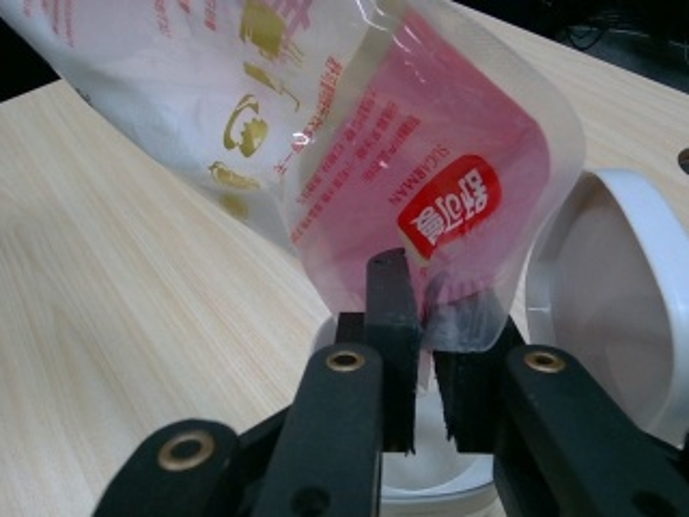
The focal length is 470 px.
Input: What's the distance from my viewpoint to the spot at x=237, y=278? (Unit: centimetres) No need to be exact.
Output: about 33cm
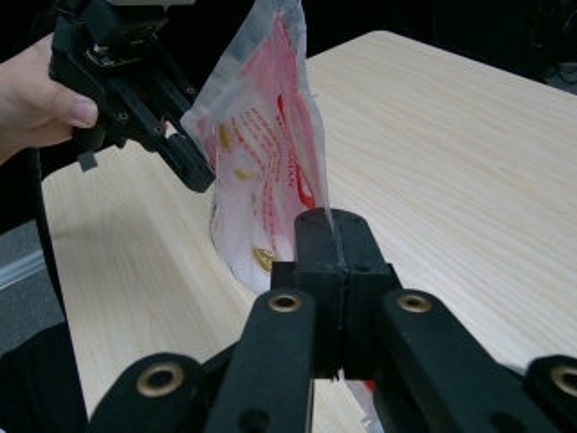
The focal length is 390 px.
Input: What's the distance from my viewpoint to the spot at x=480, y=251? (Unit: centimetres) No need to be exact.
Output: about 33cm
